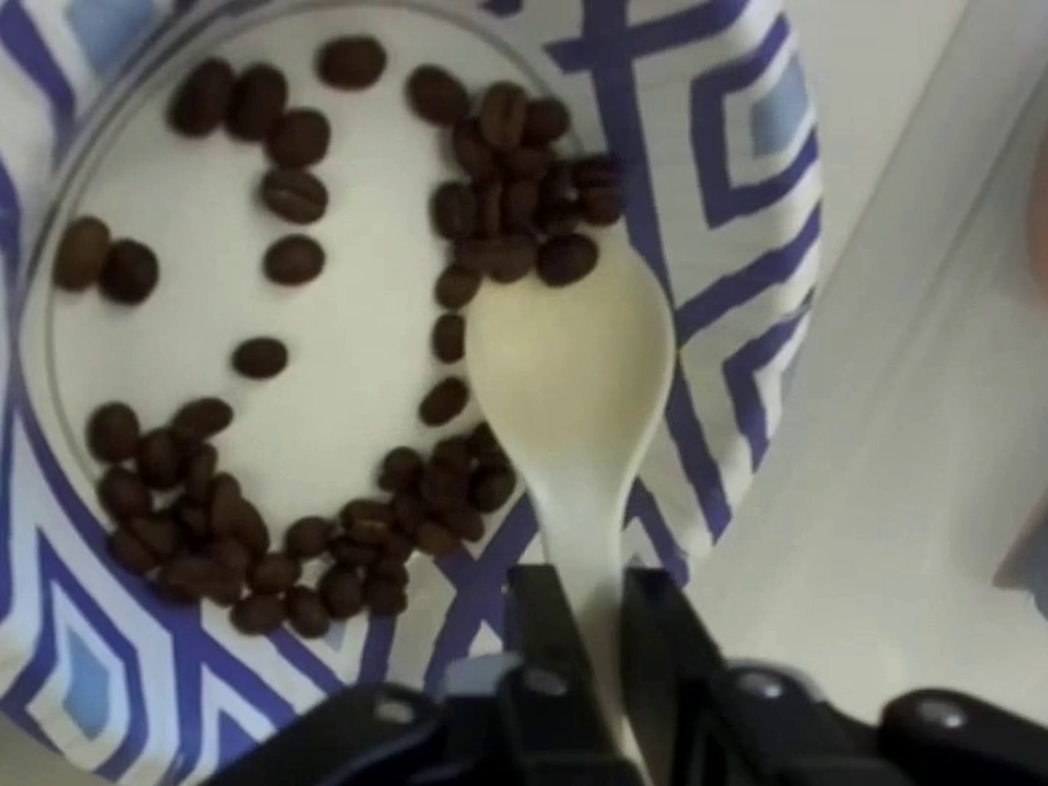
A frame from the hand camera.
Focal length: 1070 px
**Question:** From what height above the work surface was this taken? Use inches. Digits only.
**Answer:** 6.4

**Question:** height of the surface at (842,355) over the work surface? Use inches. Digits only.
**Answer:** 0.0

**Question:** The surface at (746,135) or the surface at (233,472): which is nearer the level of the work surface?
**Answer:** surface at (233,472)

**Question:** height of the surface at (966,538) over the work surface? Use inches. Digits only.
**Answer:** 0.6

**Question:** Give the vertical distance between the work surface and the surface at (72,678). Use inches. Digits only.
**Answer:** 1.1

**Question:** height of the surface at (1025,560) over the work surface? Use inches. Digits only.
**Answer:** 0.9

